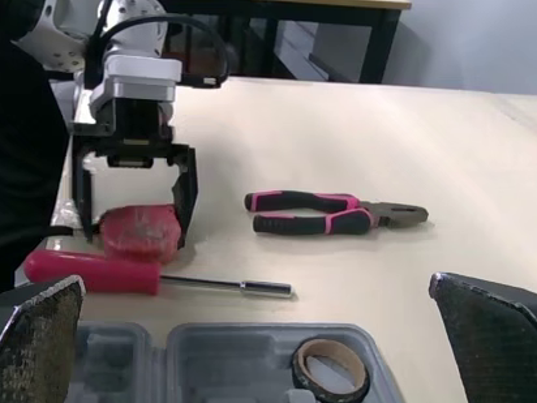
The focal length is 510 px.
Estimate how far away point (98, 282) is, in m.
0.326
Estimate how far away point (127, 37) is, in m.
0.372
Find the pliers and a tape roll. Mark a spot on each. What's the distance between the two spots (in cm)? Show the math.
Pliers: at (352, 215), depth ≈ 40.5 cm
Tape roll: at (334, 351), depth ≈ 28.9 cm
Gap across the image ≈ 9.7 cm
Depth gap = 40.5 - 28.9 = 11.6 cm
Total distance = √(gap across the image² + depth gap²) = √(9.7² + 11.6²) = 15.1 cm
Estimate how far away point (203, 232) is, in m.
0.393
